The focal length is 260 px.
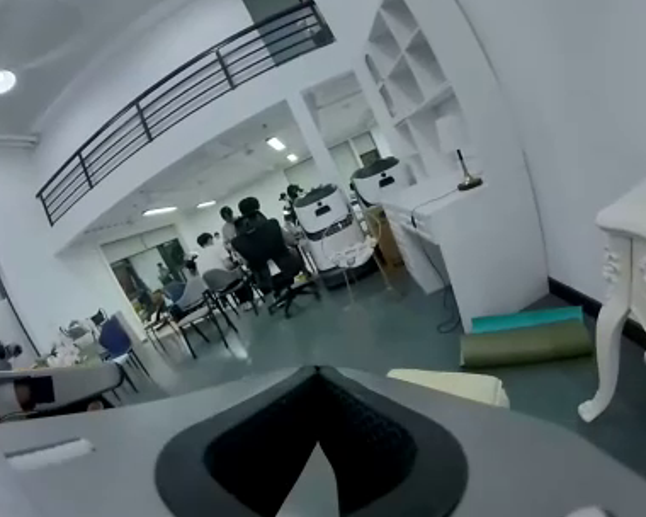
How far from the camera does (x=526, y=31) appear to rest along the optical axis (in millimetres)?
591

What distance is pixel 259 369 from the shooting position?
6.306ft

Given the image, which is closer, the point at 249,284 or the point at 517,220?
the point at 517,220

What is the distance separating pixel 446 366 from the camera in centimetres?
117.0

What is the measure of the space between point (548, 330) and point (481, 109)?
3.315 ft

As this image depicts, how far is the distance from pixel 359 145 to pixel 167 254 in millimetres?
4592

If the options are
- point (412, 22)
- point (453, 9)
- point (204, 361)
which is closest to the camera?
point (453, 9)

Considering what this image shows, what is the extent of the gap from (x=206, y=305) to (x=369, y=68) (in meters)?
2.715

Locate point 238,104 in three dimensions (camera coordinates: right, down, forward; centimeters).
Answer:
(-109.6, -197.6, 292.4)

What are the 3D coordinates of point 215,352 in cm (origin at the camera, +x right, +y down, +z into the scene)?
(-111.7, 99.3, 253.0)

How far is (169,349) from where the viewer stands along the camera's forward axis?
3.180 meters

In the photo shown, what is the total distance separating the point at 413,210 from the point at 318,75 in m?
2.628

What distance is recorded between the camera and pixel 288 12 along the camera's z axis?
2.641 metres

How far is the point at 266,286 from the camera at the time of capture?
2534 mm

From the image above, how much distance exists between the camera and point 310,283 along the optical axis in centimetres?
291.4

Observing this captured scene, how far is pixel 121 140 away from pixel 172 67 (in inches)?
52.95

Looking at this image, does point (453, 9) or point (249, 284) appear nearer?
point (453, 9)

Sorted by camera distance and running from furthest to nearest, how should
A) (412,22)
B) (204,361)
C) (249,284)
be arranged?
(249,284)
(204,361)
(412,22)

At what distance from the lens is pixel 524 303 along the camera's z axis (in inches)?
46.89

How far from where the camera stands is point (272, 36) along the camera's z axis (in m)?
2.754

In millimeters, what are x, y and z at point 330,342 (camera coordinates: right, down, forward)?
(55, 611, 1844)

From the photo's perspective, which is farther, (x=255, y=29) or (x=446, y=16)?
(x=255, y=29)

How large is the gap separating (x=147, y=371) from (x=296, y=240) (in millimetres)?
2458
